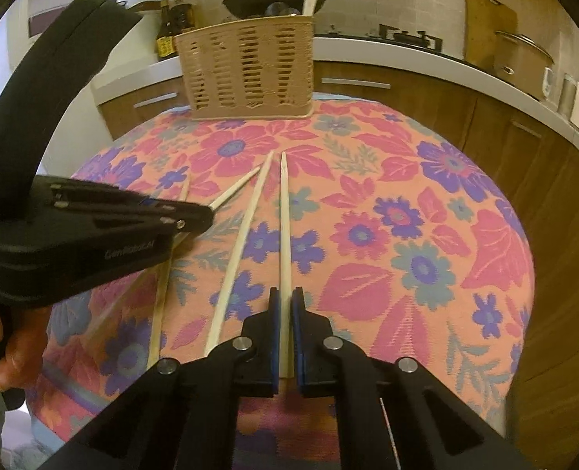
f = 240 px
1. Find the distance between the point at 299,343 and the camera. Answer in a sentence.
It's 3.3 inches away.
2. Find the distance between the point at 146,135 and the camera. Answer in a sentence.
It's 12.6 inches away.
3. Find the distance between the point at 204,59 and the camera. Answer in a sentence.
It's 9.8 inches away.
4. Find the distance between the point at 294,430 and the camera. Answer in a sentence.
It's 3.4 inches away.
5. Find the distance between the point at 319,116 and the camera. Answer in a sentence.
It's 12.1 inches away.
